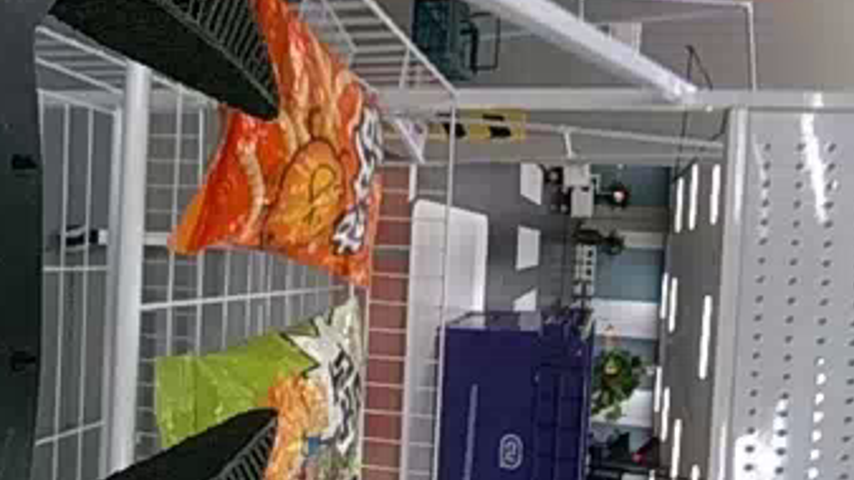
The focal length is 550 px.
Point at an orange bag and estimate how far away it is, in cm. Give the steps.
Position in the image: (304, 162)
Edge pixels: (271, 248), (310, 27)
Size in pixels = √((310 − 271)² + (248 − 27)²) = 224 px
Actual size ≈ 13.9 cm
Depth = focal length × actual size ÷ size in pixels = 550 × 13.9 ÷ 224 = 34.1 cm
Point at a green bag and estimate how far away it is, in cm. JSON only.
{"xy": [203, 390], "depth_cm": 29.5}
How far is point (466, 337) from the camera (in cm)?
118.5
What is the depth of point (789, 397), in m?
0.452
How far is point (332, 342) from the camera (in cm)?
44.2
